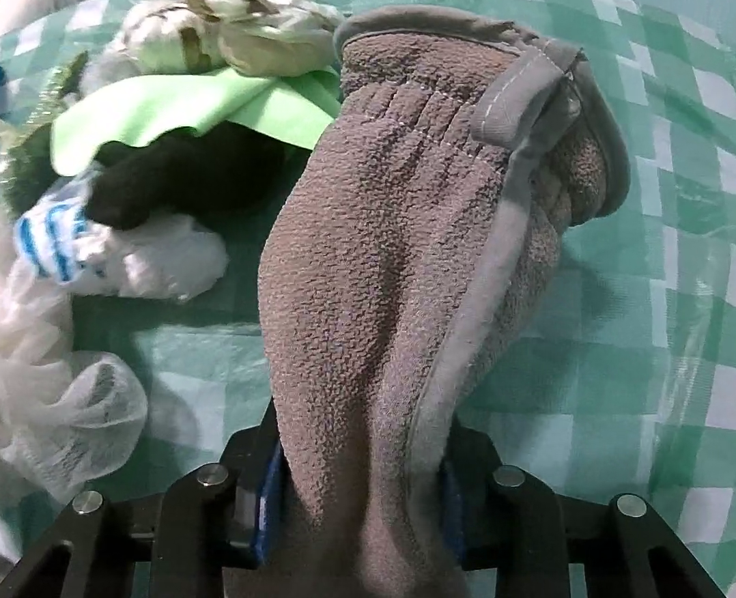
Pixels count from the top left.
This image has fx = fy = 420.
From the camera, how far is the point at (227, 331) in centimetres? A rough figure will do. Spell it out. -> seventeen centimetres
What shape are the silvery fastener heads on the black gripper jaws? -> They are round.
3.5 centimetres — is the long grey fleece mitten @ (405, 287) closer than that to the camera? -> no
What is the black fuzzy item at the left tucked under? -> It is tucked under the bright light-green fabric.
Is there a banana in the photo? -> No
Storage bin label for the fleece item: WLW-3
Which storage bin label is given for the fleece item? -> The storage bin label given is WLW-3.
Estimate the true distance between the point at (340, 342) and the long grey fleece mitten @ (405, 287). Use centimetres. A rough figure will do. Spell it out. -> two centimetres
